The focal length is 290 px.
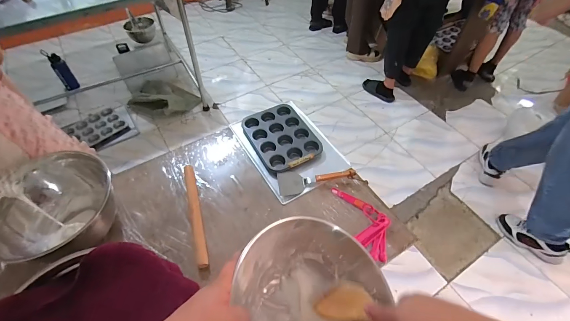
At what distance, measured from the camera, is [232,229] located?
0.75 m

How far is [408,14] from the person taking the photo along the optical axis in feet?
5.33

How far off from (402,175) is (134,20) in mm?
1926

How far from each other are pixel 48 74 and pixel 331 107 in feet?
6.33

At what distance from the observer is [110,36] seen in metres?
2.27

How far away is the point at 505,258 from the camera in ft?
4.23

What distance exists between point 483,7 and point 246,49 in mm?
1558

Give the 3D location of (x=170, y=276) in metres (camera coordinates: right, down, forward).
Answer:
(-0.218, 0.219, 0.542)

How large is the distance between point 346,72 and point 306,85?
1.068 ft

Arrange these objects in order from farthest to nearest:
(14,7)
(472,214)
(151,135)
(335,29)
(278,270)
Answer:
(335,29), (151,135), (472,214), (14,7), (278,270)

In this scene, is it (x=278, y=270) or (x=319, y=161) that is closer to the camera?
(x=278, y=270)

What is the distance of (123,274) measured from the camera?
543 millimetres

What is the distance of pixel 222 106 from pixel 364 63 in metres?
1.09

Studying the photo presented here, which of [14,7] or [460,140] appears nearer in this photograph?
[14,7]

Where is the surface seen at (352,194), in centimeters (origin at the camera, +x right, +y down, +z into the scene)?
(19.1, 9.7, 80.9)

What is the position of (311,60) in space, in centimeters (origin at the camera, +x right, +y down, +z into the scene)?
(20.0, -75.8, 217.6)

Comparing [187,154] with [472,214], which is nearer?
[187,154]

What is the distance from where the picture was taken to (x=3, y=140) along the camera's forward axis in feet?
2.15

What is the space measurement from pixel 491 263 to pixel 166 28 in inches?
97.06

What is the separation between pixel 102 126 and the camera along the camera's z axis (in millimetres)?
1708

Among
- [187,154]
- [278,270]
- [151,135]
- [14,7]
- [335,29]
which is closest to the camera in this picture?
[278,270]

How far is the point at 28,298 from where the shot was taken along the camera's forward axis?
502 millimetres

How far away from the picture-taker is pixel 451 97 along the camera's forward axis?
200.4 centimetres
